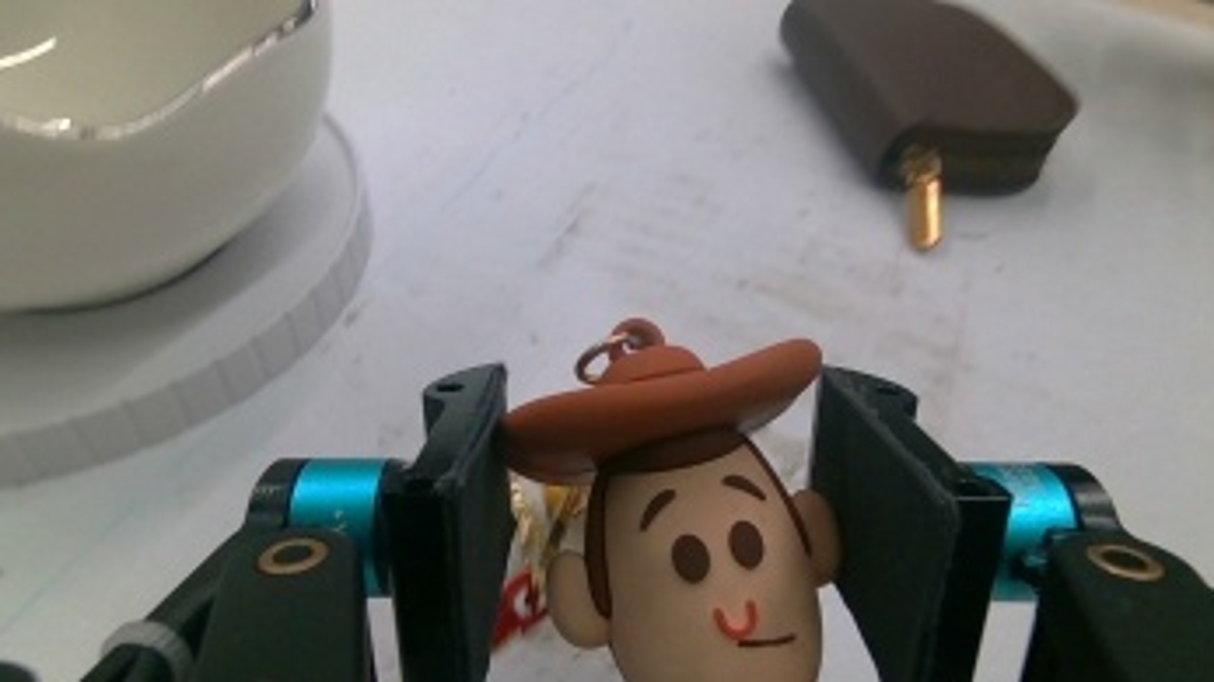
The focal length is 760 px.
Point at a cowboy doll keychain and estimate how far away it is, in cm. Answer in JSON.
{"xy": [690, 585], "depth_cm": 8.2}
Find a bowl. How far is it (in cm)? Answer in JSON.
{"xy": [82, 131], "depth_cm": 12.7}
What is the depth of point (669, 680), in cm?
8.1
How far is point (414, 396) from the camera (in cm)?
18.6
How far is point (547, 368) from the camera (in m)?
0.20
